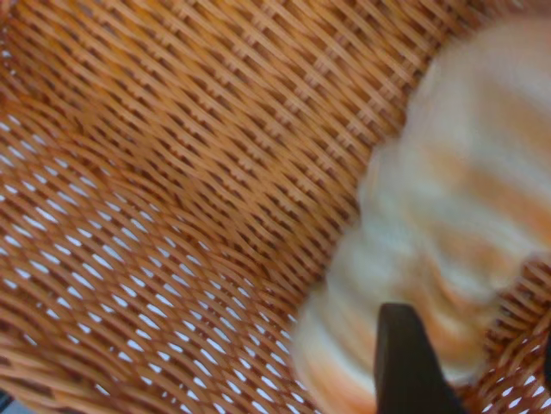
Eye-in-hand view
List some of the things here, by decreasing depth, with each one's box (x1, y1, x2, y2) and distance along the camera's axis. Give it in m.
1. brown wicker basket: [0, 0, 551, 414], 0.205 m
2. bread loaf: [293, 17, 551, 414], 0.144 m

